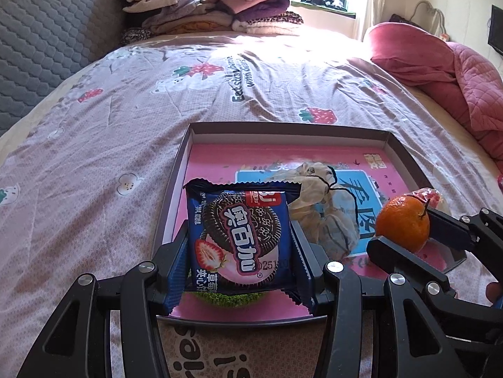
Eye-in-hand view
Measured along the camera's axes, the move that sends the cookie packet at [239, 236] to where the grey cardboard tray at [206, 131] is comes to 4.5 cm left, 8.0 cm up and 17.3 cm forward.
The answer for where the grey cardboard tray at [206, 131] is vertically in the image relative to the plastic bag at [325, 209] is up.
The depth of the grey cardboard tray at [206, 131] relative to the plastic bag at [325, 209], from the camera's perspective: farther.
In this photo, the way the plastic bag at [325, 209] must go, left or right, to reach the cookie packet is left.
